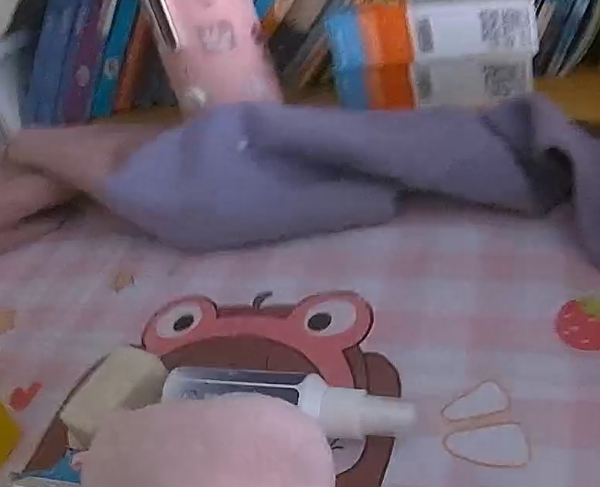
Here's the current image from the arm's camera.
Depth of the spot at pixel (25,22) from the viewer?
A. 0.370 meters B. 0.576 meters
B
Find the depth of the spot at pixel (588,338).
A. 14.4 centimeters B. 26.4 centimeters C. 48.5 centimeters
B
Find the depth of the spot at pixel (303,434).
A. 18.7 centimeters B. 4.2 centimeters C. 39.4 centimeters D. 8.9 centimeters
A
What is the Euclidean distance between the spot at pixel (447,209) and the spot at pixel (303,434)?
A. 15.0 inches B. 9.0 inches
B
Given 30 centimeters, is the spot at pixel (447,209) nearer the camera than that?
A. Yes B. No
B
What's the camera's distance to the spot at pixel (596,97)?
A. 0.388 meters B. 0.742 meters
A
